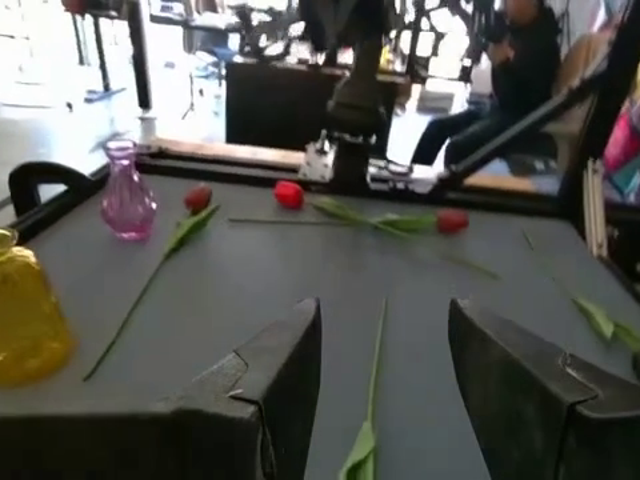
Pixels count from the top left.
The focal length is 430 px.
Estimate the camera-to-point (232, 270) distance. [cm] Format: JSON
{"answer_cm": 49.4}

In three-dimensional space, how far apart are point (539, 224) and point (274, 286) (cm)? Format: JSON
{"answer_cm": 44.8}

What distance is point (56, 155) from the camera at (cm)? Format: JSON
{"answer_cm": 296.9}

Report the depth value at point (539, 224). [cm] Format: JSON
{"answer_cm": 66.4}

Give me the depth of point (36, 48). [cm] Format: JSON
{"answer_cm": 419.2}

